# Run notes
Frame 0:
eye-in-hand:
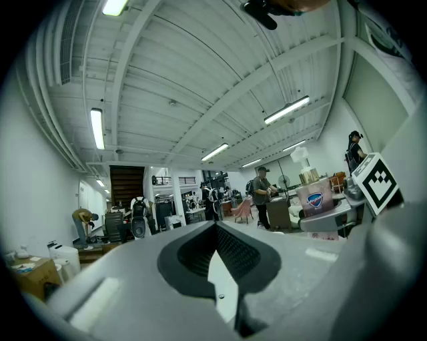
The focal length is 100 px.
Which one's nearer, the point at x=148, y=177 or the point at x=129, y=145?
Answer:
The point at x=129, y=145.
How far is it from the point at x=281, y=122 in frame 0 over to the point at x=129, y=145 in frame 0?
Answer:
Approx. 421cm.
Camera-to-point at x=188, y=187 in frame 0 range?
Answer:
Approx. 483cm.
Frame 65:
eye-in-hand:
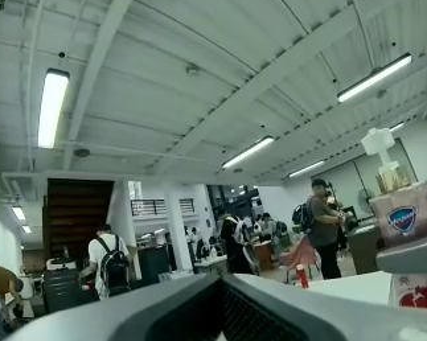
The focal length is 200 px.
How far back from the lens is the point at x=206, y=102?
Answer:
Approx. 245cm.
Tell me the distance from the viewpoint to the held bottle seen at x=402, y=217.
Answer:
Approx. 17cm.
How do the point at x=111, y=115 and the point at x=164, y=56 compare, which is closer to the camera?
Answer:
The point at x=164, y=56.
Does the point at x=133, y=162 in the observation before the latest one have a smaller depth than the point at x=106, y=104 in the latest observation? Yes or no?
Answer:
No.
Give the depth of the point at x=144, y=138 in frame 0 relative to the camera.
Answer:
Approx. 214cm.
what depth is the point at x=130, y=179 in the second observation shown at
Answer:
Approx. 352cm.
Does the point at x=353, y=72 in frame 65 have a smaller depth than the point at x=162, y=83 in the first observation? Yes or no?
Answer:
No.
